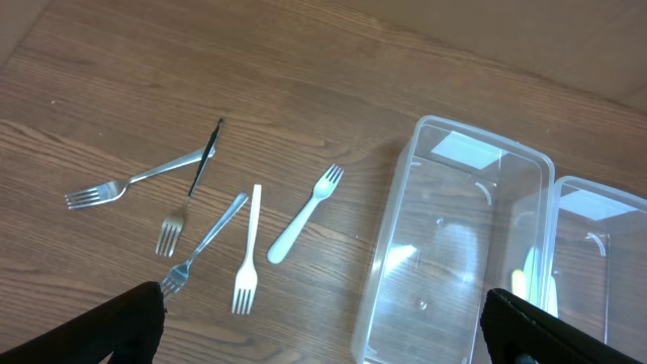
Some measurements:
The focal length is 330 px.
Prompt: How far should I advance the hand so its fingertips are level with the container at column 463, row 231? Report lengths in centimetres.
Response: 32.7

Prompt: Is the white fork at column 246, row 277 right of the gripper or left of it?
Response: left

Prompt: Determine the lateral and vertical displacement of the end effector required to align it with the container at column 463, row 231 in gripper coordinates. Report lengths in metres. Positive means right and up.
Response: 0.202, -0.200

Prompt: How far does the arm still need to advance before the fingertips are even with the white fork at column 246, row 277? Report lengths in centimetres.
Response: 25.4

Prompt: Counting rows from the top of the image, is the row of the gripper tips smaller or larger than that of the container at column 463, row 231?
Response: larger

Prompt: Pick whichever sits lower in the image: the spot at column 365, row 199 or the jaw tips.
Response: the jaw tips

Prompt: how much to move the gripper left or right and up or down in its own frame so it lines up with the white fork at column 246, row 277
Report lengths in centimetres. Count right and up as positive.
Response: -10.1, -22.2

